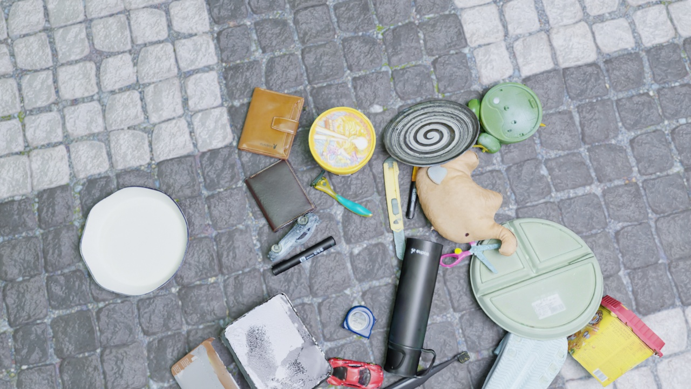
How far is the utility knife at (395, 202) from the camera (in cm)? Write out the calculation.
Opposite edges: (389, 157), (399, 259)
Real size across the view: about 19.8 cm
Apparent size = sqrt((399 - 389)^2 + (259 - 157)^2) = 102 px
Focal length: about 500 px
Distance from the camera = focal length * real size / apparent size = 500 * 19.8 / 102 = 97.1 cm
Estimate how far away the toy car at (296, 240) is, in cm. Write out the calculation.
Opposite edges: (316, 215), (272, 262)
Real size across the view: about 12.1 cm
Apparent size = sqrt((316 - 272)^2 + (262 - 215)^2) = 64 px
Distance from the camera = focal length * real size / apparent size = 500 * 12.1 / 64 = 94.5 cm
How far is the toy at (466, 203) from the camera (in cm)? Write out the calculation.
Opposite edges: (467, 150), (507, 255)
Real size across the view: about 20.7 cm
Apparent size = sqrt((507 - 467)^2 + (255 - 150)^2) = 112 px
Distance from the camera = focal length * real size / apparent size = 500 * 20.7 / 112 = 92.4 cm
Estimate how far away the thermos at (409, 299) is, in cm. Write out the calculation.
Opposite edges: (424, 239), (406, 377)
Real size across the view: about 25.3 cm
Apparent size = sqrt((424 - 406)^2 + (377 - 239)^2) = 139 px
Distance from the camera = focal length * real size / apparent size = 500 * 25.3 / 139 = 91.0 cm
